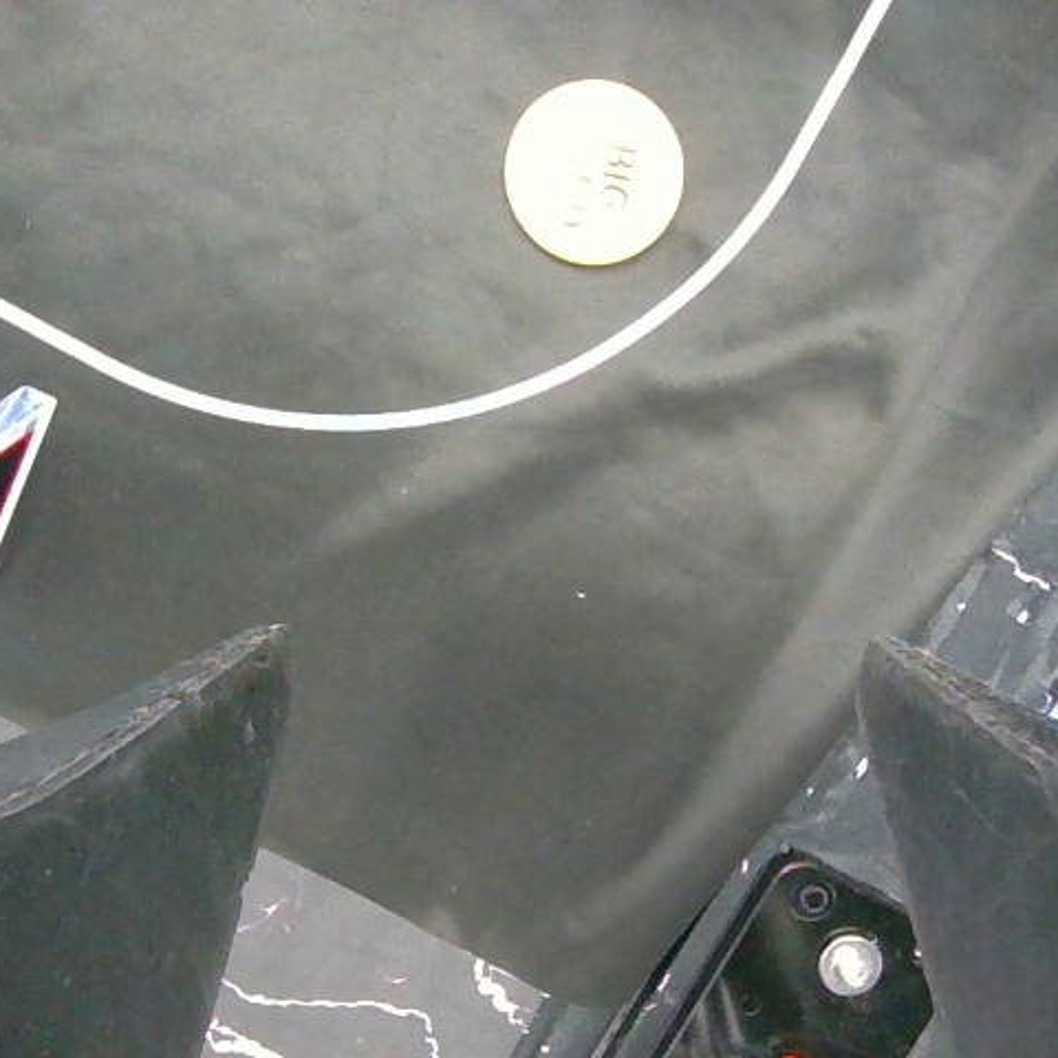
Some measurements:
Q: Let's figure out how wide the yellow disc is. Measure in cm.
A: 5.1
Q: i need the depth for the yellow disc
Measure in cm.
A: 27.1
